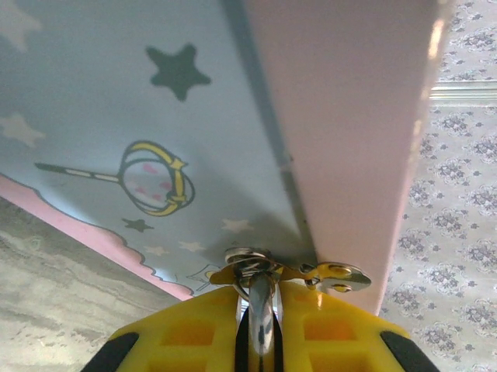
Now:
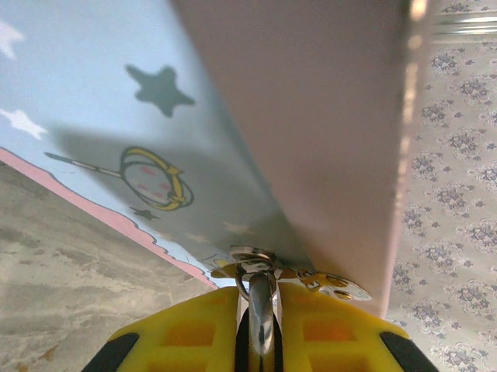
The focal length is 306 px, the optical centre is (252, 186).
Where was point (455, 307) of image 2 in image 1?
[466, 329]
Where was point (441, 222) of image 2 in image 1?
[441, 245]
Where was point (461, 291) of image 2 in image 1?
[470, 312]
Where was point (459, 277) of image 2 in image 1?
[465, 298]
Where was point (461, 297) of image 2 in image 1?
[470, 318]
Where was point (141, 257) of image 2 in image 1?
hidden
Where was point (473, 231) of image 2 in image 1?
[472, 252]
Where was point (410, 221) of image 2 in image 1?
[412, 246]
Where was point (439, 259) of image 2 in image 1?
[445, 281]
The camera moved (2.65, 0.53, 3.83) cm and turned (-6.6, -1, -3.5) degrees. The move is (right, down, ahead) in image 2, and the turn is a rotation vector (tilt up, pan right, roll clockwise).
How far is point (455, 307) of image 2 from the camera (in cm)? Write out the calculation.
In image 1: (466, 329)
Lens distortion: small
Without the rotation = (466, 329) rotated by (6.6, 1, 3.5) degrees = (456, 302)
Shift in y = 302 − 307 = -5 px, too small to triangulate
Estimated depth ≈ 55.8 cm
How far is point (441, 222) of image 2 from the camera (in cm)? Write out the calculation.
In image 1: (441, 245)
Lens distortion: small
Without the rotation = (441, 245) rotated by (6.6, 1, 3.5) degrees = (442, 221)
Shift in x = 442 − 441 = 1 px, too small to triangulate
Estimated depth ≈ 59.5 cm
